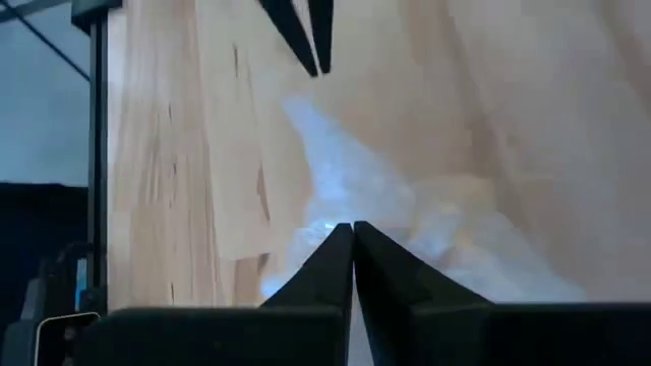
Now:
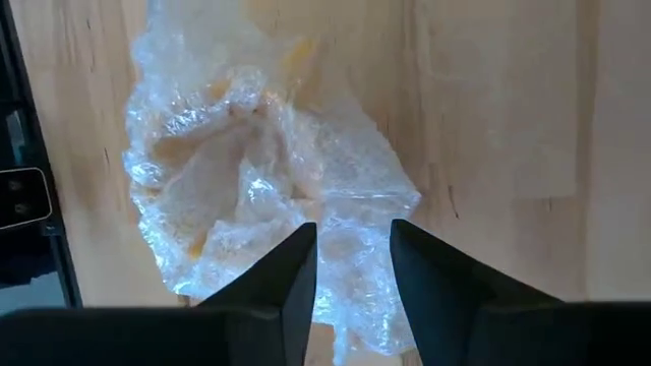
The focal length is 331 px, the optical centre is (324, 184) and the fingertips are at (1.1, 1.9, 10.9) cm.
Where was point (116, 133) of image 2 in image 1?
[186, 266]
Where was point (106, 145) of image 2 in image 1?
[173, 280]
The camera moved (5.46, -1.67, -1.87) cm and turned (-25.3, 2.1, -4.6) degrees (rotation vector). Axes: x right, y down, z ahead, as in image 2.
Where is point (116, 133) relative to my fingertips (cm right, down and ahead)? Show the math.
Match in image 1: (186, 266)
Lens distortion: small
Without the rotation = (186, 266) rotated by (25.3, -2.1, 4.6) degrees = (172, 105)
Shift in x = 172 - 116 = 56 px
Pixels from centre = 172 - 324 = -152 px
Depth = (focal length * move right - pixels from centre * move ahead) / shift = (331 * 5.46 - (-152) * (-1.87)) / 56 = (1807.26 - 284.24) / 56 = 1523.02 / 56 = 27.2 cm
Right of the camera = (x - centre x) * depth / focal length = (116 - 324) * 27.2 / 331 = -17.1 cm
Down from the camera = (y - centre y) * depth / focal length = (133 - 184) * 27.2 / 331 = -4.2 cm
From the fingertips = (right, down, depth) - fingertips = (-17.1, -4.2, 27.2) - (1.1, 1.9, 10.9) = (-18.2, -6.1, 16.3) cm
Would closing now pinch that exact spot? no
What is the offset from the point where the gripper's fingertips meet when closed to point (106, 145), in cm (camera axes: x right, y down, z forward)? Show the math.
Match in image 1: (173, 280)
Lens distortion: small
Without the rotation = (173, 280) rotated by (25.3, -2.1, 4.6) degrees = (160, 118)
Shift in x = 160 - 106 = 54 px
Pixels from centre = 160 - 324 = -164 px
Depth = (focal length * move right - pixels from centre * move ahead) / shift = (331 * 5.46 - (-164) * (-1.87)) / 54 = (1807.26 - 306.68) / 54 = 1500.58 / 54 = 27.8 cm
Right of the camera ≈ -18.5 cm
Down from the camera ≈ -3.3 cm
From the fingertips = (right, down, depth) - fingertips = (-18.5, -3.3, 27.8) - (1.1, 1.9, 10.9) = (-19.6, -5.2, 16.9) cm
Would closing now pinch that exact spot? no
